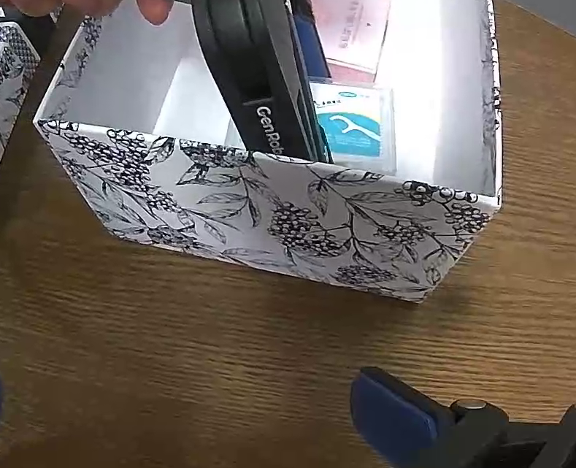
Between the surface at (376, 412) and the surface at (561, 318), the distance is 204 millimetres.
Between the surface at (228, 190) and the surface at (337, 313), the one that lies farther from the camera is the surface at (337, 313).
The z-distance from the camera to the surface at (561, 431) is 80 millimetres.
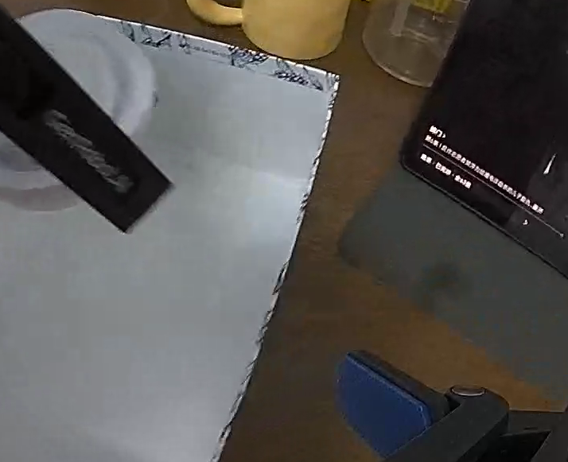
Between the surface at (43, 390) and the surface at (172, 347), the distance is 76 millimetres.
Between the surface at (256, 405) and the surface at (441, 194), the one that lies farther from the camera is the surface at (441, 194).
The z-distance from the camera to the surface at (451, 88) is 389 millimetres.
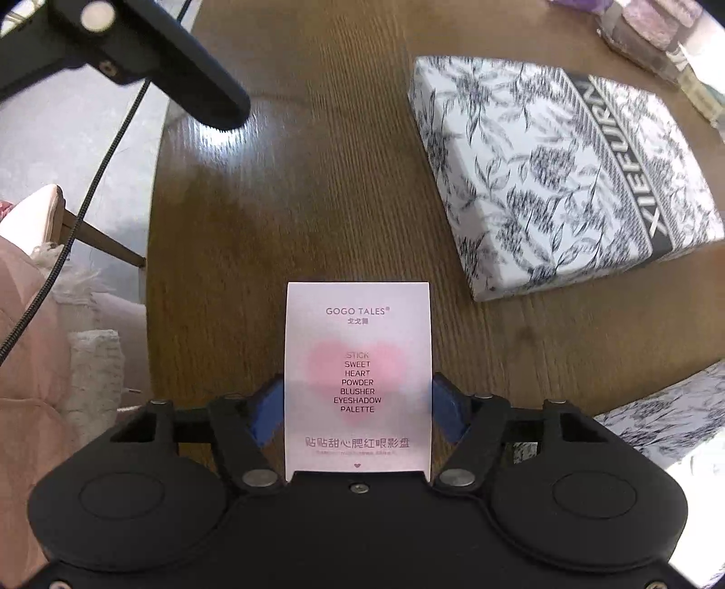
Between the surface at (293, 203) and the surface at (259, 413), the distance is 142 millimetres.
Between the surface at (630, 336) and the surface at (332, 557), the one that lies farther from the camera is the surface at (630, 336).
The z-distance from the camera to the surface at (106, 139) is 1114 millimetres.
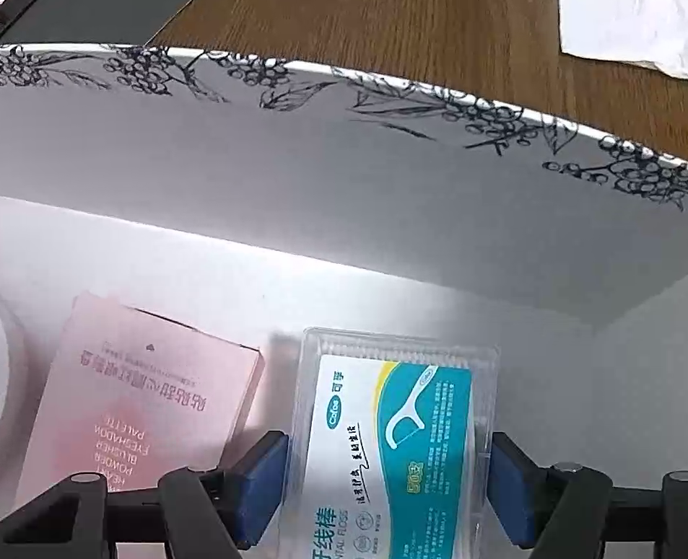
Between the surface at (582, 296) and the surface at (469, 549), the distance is 84 millimetres.
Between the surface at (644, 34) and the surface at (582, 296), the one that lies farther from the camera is the surface at (644, 34).
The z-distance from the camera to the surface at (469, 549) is 123 millimetres.
